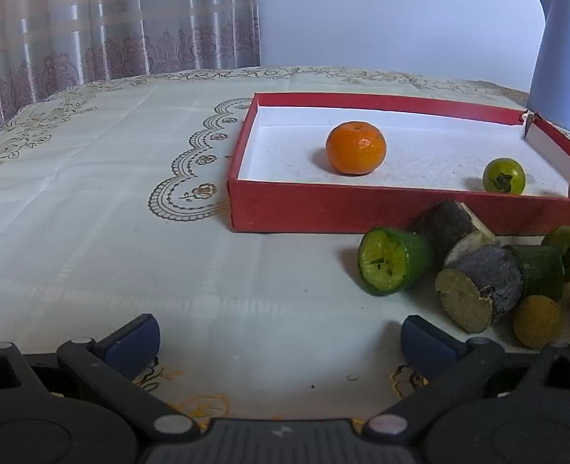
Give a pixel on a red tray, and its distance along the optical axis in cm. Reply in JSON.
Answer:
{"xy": [341, 209], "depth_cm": 19.8}

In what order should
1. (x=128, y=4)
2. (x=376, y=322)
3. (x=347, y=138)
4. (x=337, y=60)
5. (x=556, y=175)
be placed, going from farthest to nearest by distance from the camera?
(x=337, y=60)
(x=128, y=4)
(x=556, y=175)
(x=347, y=138)
(x=376, y=322)

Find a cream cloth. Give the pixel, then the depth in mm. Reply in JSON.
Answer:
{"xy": [71, 214], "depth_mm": 232}

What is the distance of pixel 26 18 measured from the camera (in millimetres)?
575

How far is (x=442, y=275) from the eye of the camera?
15.1cm

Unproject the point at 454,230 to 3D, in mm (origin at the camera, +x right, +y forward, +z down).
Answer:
(85, 169, -1)

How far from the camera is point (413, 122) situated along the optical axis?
13.63 inches

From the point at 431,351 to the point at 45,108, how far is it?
645 millimetres

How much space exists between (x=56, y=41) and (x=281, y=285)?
33.51 inches

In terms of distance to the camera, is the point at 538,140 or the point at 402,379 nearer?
the point at 402,379

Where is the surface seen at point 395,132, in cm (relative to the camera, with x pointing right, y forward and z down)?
(10.9, 34.1, -9.8)

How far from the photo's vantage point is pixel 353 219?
0.664ft

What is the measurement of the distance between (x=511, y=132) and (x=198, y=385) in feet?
1.305

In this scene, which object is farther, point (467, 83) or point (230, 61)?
point (230, 61)

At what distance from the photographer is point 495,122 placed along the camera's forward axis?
0.344m

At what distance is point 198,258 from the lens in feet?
0.640

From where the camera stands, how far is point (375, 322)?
0.158m

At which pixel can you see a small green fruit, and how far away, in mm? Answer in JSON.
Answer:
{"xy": [504, 175], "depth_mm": 225}

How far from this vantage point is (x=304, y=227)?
0.682ft

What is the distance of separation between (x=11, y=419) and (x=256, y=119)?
318 mm
